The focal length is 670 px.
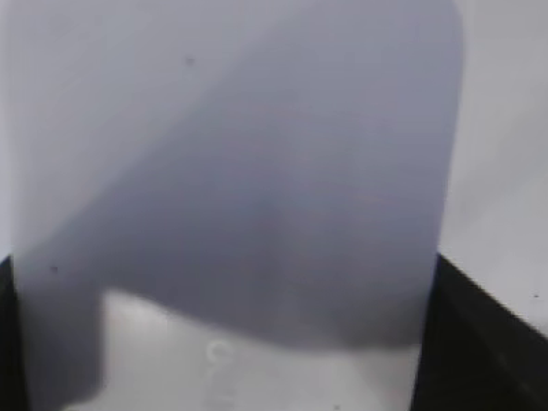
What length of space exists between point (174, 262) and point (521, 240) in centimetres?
20.9

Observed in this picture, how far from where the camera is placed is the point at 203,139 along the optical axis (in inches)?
3.67

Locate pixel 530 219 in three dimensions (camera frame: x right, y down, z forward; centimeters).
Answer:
(10.0, 0.5, 27.3)

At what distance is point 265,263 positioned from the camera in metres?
0.100

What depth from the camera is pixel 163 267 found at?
0.326 feet

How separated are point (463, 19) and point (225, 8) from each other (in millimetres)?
181

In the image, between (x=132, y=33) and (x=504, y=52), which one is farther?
(x=504, y=52)

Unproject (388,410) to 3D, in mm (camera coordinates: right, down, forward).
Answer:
(18, 32, 112)

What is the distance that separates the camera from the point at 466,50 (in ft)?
0.818

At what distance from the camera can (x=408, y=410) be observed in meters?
0.112

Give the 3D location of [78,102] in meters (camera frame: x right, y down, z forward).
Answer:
(-0.027, -0.014, 0.090)

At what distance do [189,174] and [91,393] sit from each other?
39mm

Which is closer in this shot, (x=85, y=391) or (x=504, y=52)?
(x=85, y=391)

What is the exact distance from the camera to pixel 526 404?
0.079m

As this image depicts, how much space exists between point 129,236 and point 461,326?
4.7 cm

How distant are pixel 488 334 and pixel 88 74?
6.2 cm

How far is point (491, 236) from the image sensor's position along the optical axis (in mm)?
276

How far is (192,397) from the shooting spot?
10.8cm

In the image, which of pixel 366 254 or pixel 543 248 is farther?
pixel 543 248

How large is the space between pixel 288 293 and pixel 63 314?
34 mm

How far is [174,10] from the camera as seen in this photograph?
8.7 cm
